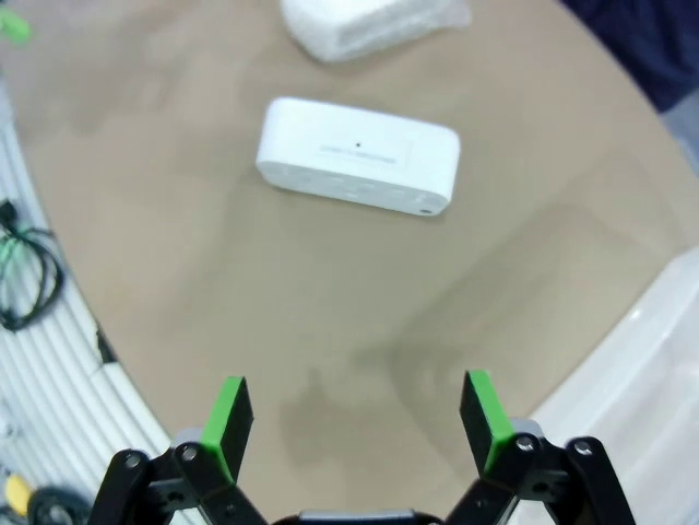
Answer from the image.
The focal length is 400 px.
Camera distance of the surface at (517, 314)?
approximately 31.0 cm

Say the depth of the bare clock at (357, 156).
approximately 24.8 cm

How far from the camera would you say the surface at (199, 159) is?
approximately 32.1 cm

How far back from the lens is the surface at (248, 310)?
approximately 30.8 cm

Looking at this photo, what's the depth of the surface at (127, 358)?
approximately 30.3 cm

